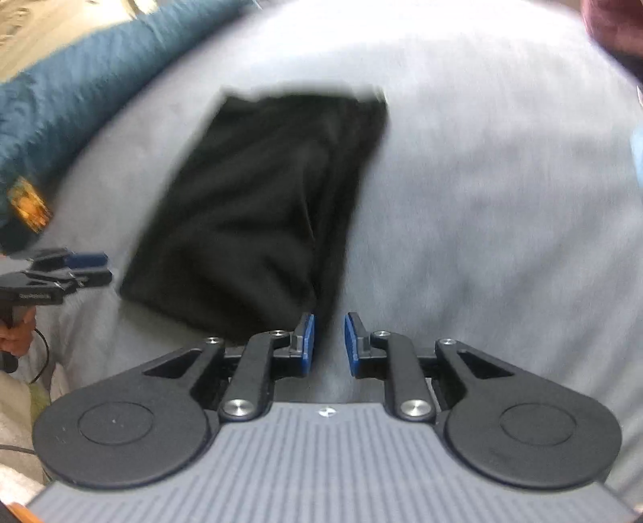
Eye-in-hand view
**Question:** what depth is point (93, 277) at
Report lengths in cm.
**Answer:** It's roughly 23.7 centimeters from the lens.

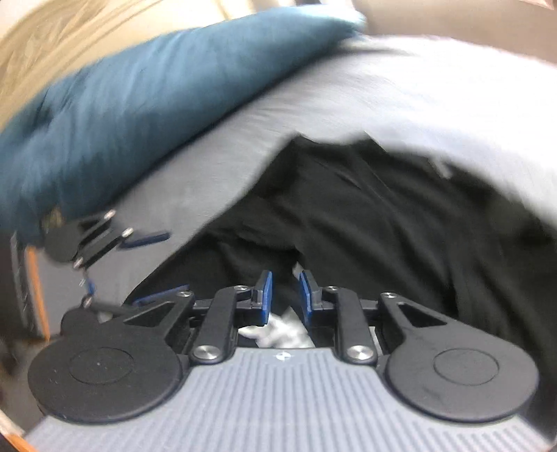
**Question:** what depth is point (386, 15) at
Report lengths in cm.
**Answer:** It's roughly 96.5 centimeters from the lens.

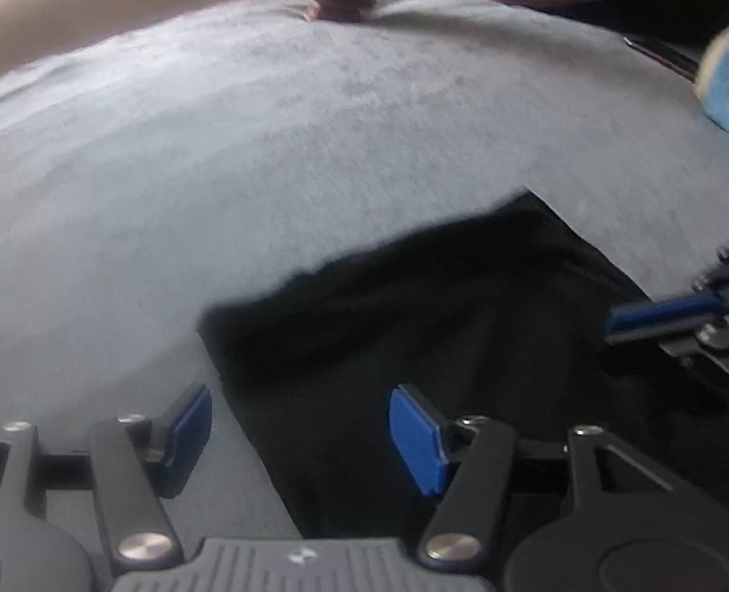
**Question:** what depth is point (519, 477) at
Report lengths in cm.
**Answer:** It's roughly 9.4 centimeters from the lens.

